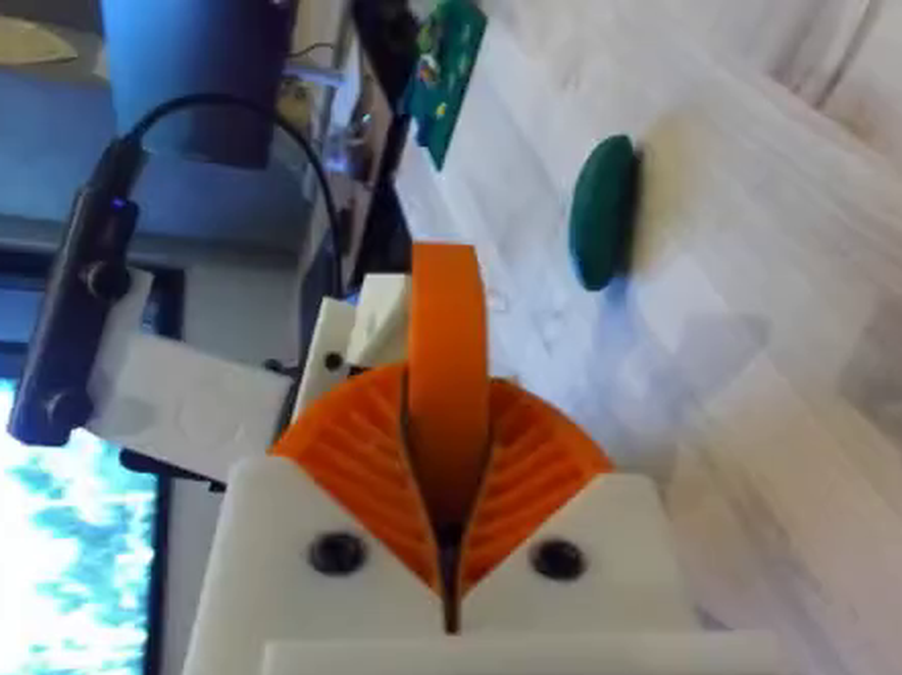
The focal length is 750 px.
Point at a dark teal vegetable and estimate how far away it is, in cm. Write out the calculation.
Position in the image: (605, 204)
Edge pixels: (593, 291), (615, 135)
Size in pixels = sqrt((615 - 593)^2 + (291 - 135)^2) = 158 px
Actual size ≈ 9.3 cm
Distance from the camera = focal length * actual size / size in pixels = 750 * 9.3 / 158 = 44.1 cm
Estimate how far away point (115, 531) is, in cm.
264.6
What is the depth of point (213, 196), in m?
2.916
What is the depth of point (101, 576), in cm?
254.9
